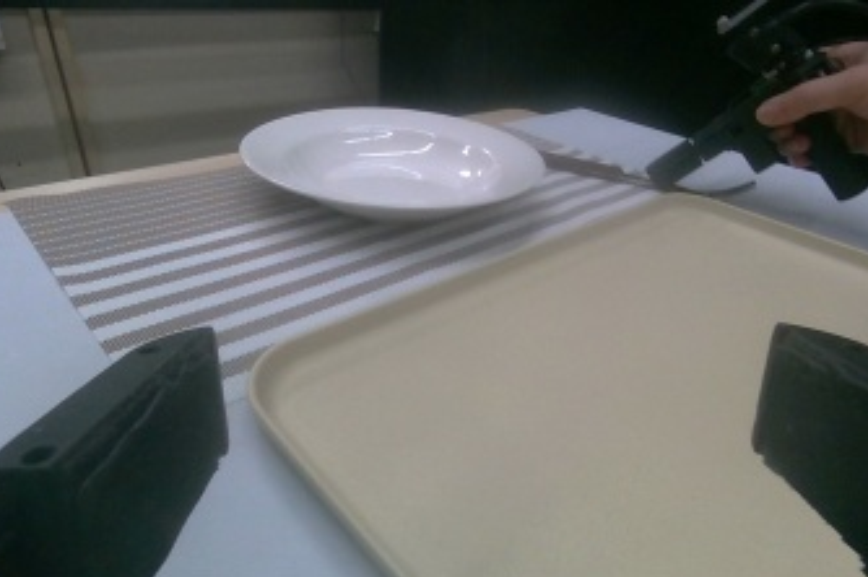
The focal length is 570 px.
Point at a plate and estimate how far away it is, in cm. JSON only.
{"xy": [391, 157], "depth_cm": 46.0}
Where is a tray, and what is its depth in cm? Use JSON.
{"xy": [606, 339], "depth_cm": 28.0}
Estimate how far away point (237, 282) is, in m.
0.30
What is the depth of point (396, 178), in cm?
43.6
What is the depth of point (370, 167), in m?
0.45
